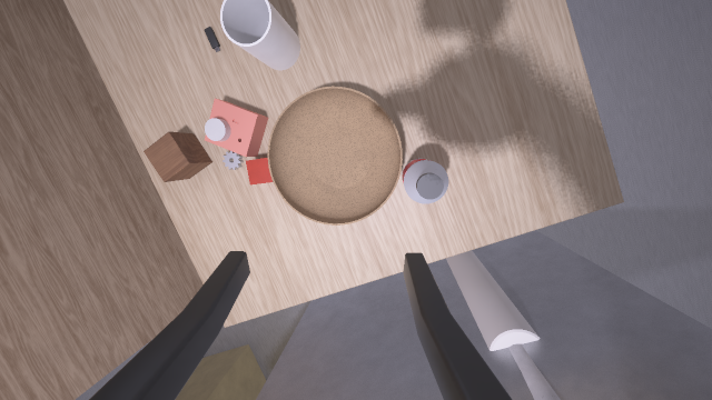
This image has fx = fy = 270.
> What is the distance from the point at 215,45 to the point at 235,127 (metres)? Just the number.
0.146
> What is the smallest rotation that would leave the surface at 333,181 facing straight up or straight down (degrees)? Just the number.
2
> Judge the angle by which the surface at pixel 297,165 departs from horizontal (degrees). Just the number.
31
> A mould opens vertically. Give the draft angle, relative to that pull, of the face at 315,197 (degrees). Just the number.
55
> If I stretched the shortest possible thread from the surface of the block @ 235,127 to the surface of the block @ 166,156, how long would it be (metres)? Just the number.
0.032
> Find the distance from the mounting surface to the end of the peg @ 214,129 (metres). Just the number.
0.015
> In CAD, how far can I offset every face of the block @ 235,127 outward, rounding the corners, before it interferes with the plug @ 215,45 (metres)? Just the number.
0.080
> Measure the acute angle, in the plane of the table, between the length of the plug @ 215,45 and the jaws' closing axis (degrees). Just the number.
66
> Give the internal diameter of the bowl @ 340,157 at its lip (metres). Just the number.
0.198
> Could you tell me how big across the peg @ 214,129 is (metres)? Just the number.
0.035
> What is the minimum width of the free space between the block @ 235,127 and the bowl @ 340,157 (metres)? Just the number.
0.041
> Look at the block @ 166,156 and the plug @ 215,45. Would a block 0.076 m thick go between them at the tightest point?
Yes.
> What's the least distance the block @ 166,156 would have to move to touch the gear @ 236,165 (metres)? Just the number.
0.026
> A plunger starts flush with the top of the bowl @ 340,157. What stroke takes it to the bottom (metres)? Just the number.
0.056
